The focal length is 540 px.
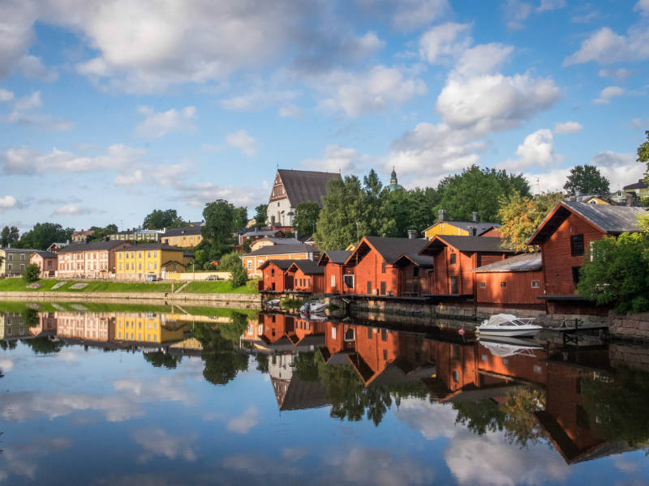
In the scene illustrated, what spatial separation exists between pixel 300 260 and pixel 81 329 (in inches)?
1223

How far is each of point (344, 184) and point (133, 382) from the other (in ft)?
195

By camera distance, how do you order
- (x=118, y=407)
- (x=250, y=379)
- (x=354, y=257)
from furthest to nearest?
(x=354, y=257), (x=250, y=379), (x=118, y=407)

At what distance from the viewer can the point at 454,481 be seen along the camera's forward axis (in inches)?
469

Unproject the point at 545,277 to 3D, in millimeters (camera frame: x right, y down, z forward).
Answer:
(15634, 2438, 38469)

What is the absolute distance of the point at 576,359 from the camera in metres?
25.6

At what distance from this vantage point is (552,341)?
3216 centimetres

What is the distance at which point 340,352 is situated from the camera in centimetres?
2980

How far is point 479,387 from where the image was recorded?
20.0 metres

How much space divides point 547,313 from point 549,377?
17.7 m

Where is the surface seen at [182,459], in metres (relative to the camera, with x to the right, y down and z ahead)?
(-3.48, 5.34, 13.38)

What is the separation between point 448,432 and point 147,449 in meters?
8.10

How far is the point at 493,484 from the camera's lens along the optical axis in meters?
11.7

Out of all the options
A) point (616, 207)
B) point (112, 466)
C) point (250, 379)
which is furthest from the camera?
point (616, 207)

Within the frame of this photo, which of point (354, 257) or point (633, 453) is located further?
point (354, 257)

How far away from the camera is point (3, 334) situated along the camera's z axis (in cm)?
4119

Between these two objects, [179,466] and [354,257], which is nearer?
[179,466]

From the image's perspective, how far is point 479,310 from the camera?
4484 centimetres

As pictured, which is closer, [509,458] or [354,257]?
[509,458]

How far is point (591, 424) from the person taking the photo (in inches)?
601

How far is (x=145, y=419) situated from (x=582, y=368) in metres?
17.8

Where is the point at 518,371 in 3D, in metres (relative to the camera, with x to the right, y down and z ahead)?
(8.11, 5.37, 22.70)

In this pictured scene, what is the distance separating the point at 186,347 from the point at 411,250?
30365 millimetres
